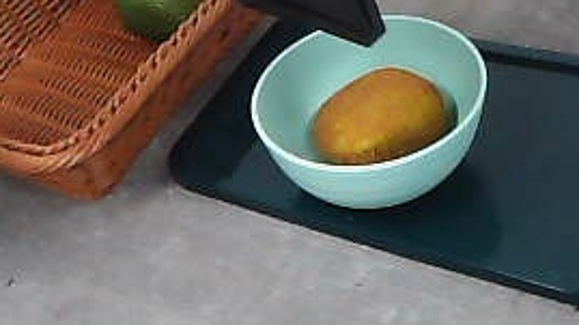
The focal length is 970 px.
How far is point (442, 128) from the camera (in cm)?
50.3
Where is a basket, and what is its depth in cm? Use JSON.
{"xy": [26, 76], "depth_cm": 66.1}
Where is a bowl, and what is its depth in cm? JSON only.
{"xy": [317, 65], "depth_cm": 53.7}
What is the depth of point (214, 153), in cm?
57.2
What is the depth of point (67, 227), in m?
0.565
